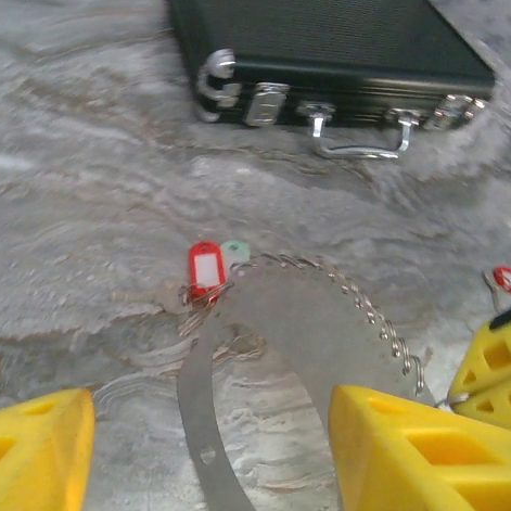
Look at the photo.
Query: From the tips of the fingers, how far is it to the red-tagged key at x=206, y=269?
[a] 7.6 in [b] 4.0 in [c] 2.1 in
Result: [a] 7.6 in
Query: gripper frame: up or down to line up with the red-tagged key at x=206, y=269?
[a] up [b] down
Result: [b] down
